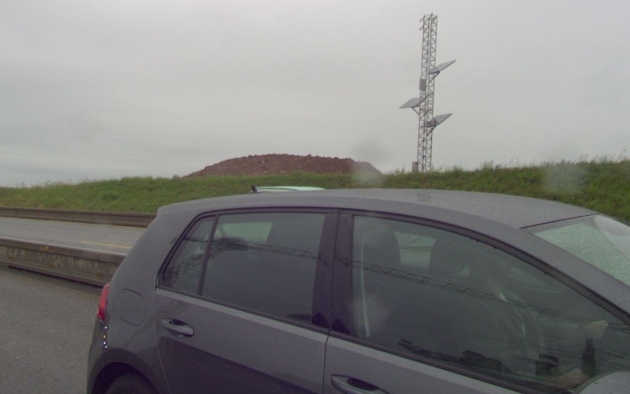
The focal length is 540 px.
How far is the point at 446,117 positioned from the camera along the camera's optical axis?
33.8 metres

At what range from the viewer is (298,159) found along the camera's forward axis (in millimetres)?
43235

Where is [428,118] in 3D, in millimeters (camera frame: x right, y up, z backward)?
(7064, 4794, -34564)

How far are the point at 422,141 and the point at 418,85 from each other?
3457 millimetres

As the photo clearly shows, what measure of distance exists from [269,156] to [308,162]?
400cm

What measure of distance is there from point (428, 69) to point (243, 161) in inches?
718

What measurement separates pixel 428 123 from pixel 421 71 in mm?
3387

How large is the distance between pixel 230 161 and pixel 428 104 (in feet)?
66.3

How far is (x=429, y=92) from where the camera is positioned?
3469cm

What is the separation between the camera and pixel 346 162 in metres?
44.9

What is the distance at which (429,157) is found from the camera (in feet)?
113

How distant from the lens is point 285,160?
140 ft

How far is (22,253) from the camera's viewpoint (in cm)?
918

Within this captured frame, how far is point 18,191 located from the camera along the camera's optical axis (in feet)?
150

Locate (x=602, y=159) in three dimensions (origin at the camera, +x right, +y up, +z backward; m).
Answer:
(9.80, 1.29, -19.63)

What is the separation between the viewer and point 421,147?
34.7 meters

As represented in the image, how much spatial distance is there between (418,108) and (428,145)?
2352 millimetres

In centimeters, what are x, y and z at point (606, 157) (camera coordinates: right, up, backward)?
(990, 135, -1955)
